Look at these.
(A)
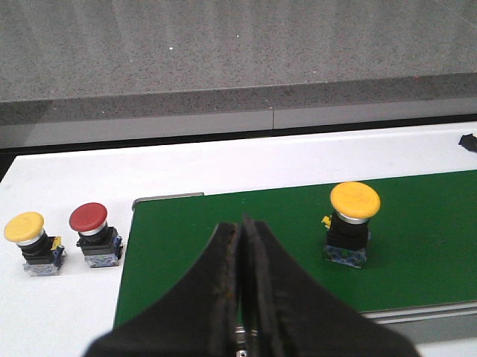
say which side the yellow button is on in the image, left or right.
right
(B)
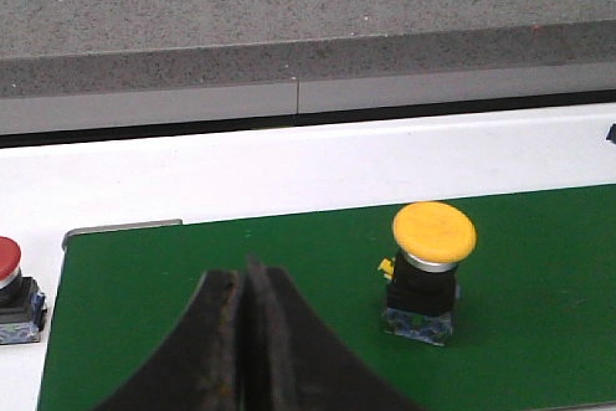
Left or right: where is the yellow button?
right
